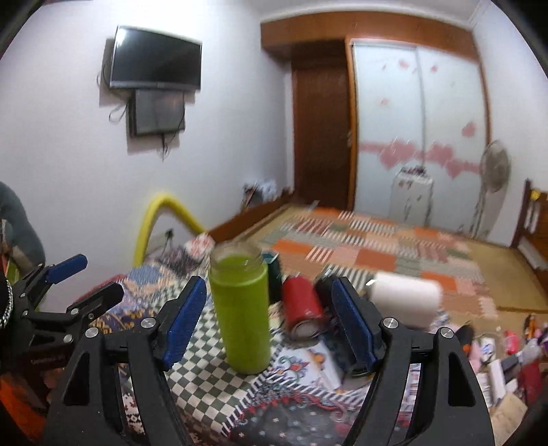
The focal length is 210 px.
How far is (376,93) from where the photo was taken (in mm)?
1570

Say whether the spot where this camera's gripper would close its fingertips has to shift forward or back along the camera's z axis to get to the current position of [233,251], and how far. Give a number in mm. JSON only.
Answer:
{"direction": "forward", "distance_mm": 80}

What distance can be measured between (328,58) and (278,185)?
1906 millimetres

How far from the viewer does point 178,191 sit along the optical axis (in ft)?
4.624

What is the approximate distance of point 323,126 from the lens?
2.487 meters

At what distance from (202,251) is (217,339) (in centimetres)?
53.7

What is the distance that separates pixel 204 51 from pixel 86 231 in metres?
1.587

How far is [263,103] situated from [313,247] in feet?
6.284

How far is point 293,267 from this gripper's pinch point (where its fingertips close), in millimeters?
717

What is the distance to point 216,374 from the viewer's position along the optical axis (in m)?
0.238

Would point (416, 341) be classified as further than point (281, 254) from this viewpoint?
No

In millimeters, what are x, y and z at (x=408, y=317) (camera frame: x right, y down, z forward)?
(226, 144, 263)

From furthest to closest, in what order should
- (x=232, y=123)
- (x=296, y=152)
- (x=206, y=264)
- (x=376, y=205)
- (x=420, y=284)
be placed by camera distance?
(x=296, y=152) → (x=376, y=205) → (x=232, y=123) → (x=206, y=264) → (x=420, y=284)

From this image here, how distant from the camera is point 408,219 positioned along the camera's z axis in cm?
151.9

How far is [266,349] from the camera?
236mm

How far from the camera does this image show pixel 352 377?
0.720 ft

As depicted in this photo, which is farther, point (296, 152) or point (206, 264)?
point (296, 152)

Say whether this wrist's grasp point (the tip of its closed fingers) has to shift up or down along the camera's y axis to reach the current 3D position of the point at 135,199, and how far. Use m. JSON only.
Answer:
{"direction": "up", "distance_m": 0.208}

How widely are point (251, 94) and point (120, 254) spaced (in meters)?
1.924

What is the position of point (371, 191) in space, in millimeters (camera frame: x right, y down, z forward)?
(1064, -362, 1973)

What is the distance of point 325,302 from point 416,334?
265mm

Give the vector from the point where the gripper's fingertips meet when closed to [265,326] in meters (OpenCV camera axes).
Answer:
(-0.004, 0.074, 0.090)

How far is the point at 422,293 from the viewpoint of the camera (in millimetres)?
259

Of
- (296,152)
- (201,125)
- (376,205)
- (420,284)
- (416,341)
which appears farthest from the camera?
(296,152)

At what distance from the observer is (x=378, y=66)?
1423mm

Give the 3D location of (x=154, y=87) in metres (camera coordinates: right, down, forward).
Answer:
(-0.685, -0.841, 0.936)

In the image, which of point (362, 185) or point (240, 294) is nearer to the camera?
point (240, 294)
